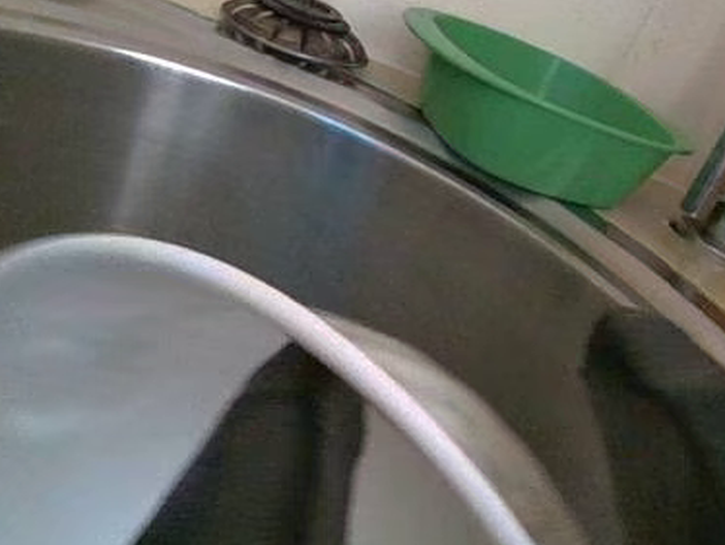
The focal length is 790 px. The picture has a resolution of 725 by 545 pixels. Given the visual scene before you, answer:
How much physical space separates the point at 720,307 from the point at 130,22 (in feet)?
0.931

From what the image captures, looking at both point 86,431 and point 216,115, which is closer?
point 86,431

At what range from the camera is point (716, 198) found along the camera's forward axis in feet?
1.284

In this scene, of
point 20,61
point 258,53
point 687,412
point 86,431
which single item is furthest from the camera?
point 258,53

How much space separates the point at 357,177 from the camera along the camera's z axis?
0.357 m

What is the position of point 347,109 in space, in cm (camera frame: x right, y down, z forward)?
(-0.6, -7.5, 36.6)

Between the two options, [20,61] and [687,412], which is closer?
[687,412]

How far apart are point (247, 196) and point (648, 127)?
8.45 inches

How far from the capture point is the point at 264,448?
69 millimetres

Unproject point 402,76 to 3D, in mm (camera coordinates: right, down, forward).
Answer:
(22, -106, 427)

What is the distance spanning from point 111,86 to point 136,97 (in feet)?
0.035

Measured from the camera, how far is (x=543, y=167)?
347 millimetres

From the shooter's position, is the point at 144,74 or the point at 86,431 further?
the point at 144,74

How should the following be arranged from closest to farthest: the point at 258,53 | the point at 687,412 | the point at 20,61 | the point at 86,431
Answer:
the point at 687,412, the point at 86,431, the point at 20,61, the point at 258,53

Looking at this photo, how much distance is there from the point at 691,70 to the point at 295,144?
254 millimetres

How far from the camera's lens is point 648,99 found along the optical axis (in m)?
0.466

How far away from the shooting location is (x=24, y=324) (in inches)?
4.74

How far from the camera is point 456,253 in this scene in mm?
351

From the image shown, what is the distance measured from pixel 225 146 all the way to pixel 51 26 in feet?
0.269

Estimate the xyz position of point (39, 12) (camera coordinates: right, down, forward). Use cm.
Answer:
(-12.8, -10.3, 32.1)

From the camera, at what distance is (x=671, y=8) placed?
0.441m

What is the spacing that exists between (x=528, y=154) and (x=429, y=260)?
0.064m

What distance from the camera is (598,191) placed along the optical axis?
1.187 feet
